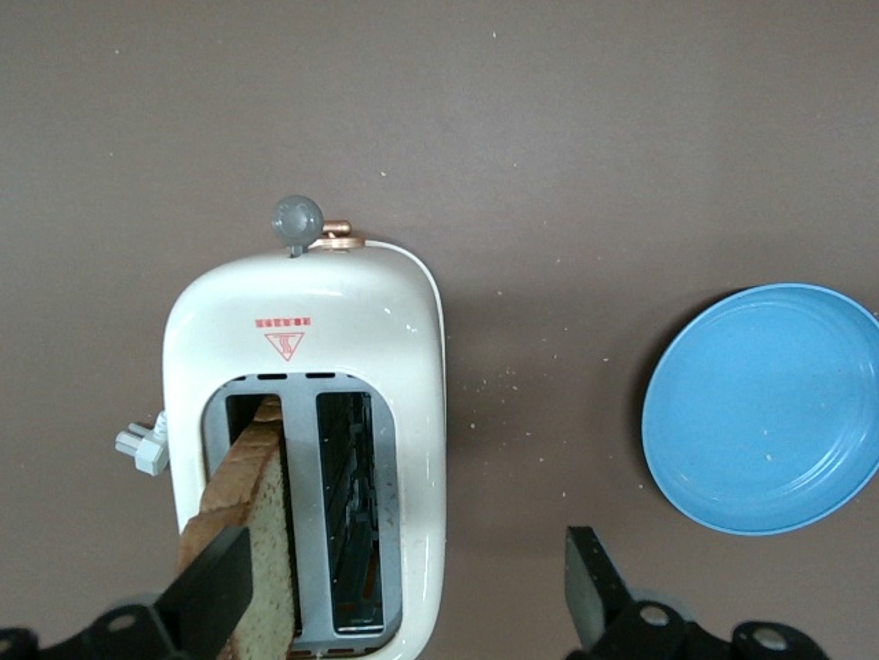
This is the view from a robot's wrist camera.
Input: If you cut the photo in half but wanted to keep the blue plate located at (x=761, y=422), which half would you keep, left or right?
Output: Right
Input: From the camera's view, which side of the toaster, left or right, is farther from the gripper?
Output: Left
